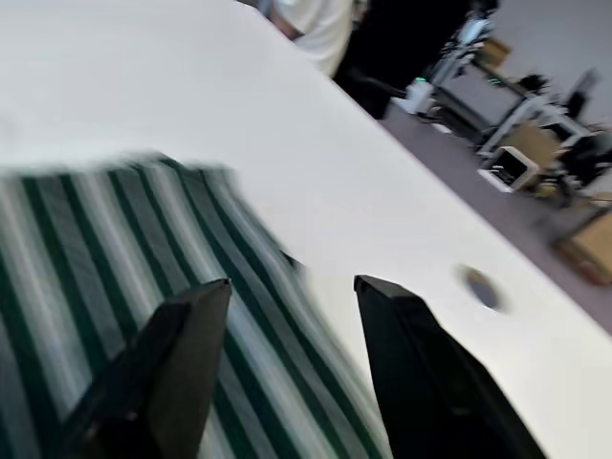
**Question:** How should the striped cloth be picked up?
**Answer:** Pinch a fold or an edge of the fabric gently and lift it slowly.

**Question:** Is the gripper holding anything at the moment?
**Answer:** No, its two black fingers are apart with nothing clearly gripped between them.

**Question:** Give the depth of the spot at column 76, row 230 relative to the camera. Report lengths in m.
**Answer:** 0.175

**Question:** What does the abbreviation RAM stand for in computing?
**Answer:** Random access memory

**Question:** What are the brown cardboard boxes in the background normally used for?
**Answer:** Storing or shipping things

